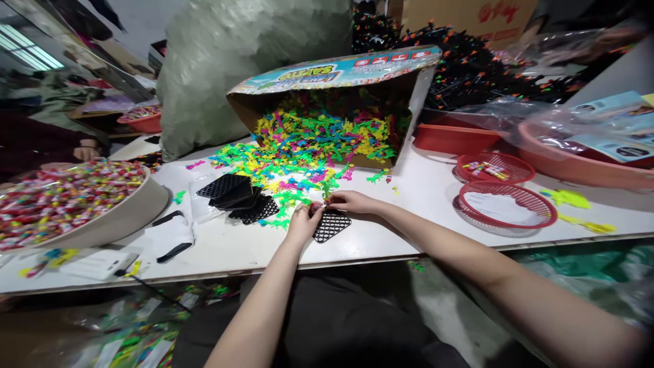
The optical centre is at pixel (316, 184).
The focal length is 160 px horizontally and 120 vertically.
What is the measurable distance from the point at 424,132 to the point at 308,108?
1.262 ft

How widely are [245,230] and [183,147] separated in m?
0.626

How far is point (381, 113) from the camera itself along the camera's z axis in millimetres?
487

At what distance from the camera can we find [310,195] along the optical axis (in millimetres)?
454

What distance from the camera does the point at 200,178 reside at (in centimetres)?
57.8

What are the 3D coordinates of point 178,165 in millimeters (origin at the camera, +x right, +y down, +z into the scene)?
(-609, -110, 706)

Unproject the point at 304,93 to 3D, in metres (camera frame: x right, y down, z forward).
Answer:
(-0.041, -0.413, 0.544)

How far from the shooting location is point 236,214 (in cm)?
40.5

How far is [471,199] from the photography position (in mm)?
361

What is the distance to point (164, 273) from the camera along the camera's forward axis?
1.147 ft

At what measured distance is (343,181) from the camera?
0.475 meters

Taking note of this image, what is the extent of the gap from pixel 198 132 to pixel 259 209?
527mm

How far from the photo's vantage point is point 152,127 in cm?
105.4

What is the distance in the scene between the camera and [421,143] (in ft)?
1.719

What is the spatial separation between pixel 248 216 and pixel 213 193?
106 millimetres

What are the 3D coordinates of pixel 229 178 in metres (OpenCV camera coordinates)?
(-0.215, -0.020, 0.395)

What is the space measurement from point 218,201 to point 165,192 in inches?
14.29
